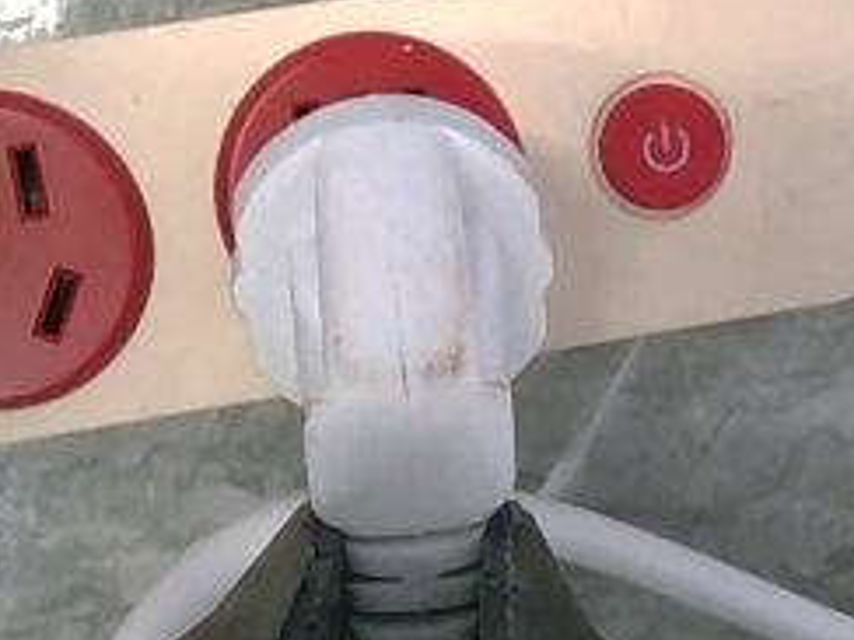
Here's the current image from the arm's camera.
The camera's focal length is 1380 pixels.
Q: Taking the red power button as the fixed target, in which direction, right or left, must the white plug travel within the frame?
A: right
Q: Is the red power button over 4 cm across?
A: nope
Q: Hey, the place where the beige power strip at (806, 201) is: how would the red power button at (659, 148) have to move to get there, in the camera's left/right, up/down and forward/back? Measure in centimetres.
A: 1.9 right, 0.6 down and 0.5 forward
